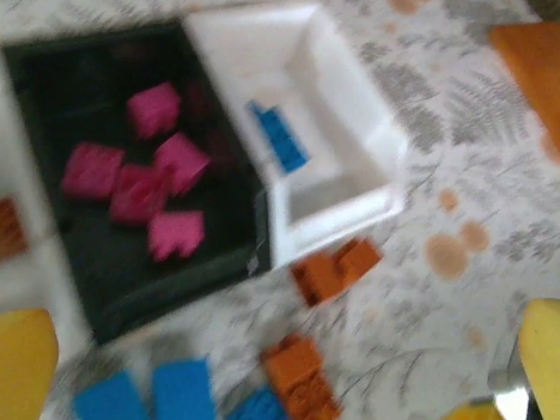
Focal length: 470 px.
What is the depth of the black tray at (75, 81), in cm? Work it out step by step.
Actual span ≈ 17.8 cm
Edge pixels: (104, 33), (190, 301)
Apparent span = sqrt((190 - 104)^2 + (301 - 33)^2) = 281 px
Distance = focal length * actual span / apparent span = 470 * 17.8 / 281 = 29.8 cm
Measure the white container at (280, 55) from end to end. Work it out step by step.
Actual span ≈ 18.5 cm
Edge pixels: (267, 4), (352, 232)
Apparent span = sqrt((352 - 267)^2 + (232 - 4)^2) = 243 px
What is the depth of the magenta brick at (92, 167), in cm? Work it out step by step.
Actual span ≈ 3.7 cm
Edge pixels: (85, 198), (99, 145)
Apparent span = sqrt((99 - 85)^2 + (198 - 145)^2) = 55 px
Distance = focal length * actual span / apparent span = 470 * 3.7 / 55 = 31.6 cm
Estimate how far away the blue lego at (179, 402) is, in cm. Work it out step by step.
Actual span ≈ 3.3 cm
Edge pixels: (153, 406), (212, 399)
Apparent span = sqrt((212 - 153)^2 + (406 - 399)^2) = 59 px
Distance = focal length * actual span / apparent span = 470 * 3.3 / 59 = 26.3 cm
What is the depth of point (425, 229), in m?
0.404
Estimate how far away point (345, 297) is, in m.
0.352
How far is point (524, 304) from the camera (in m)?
0.399
